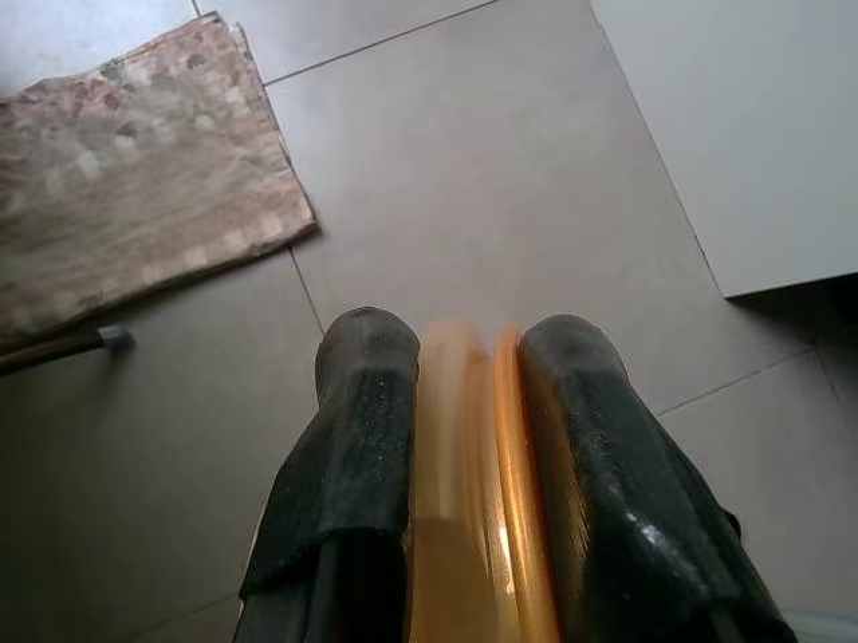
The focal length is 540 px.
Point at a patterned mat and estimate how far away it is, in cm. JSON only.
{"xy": [136, 160], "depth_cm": 69.9}
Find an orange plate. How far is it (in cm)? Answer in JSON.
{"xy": [469, 469], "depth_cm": 7.9}
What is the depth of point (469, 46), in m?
0.726
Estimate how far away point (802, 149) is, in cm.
49.3
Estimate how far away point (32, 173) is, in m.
0.693
